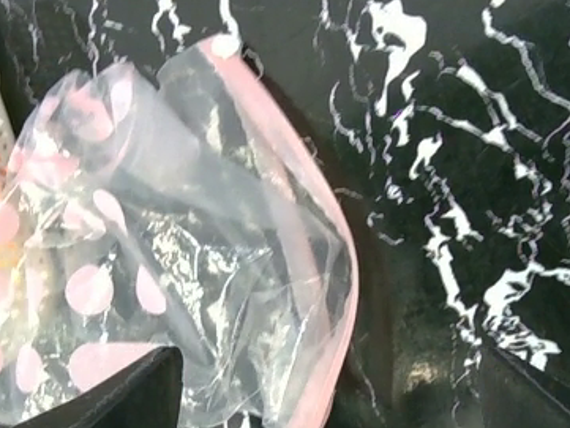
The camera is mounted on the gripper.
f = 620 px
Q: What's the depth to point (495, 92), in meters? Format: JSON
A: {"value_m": 0.287}
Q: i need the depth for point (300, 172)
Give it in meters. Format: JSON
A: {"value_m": 0.317}
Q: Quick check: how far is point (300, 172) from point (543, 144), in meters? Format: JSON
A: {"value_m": 0.117}
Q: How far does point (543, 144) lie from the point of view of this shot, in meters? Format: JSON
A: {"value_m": 0.273}
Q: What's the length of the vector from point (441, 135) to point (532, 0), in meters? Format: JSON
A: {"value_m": 0.071}
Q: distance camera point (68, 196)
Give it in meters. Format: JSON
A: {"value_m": 0.333}
